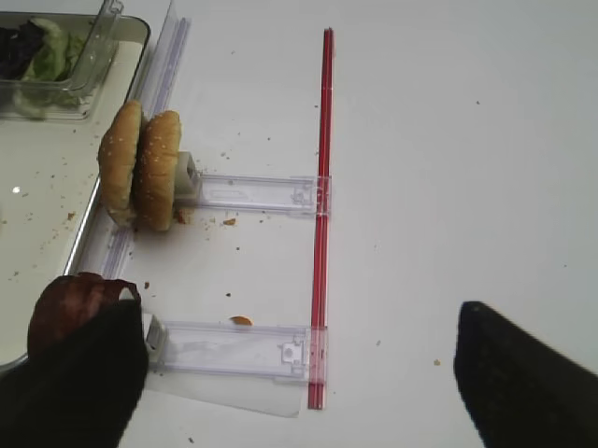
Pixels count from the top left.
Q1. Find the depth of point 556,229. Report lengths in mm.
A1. ~387 millimetres

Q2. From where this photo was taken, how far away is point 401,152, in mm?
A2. ~428 millimetres

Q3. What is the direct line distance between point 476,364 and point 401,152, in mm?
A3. ~338 millimetres

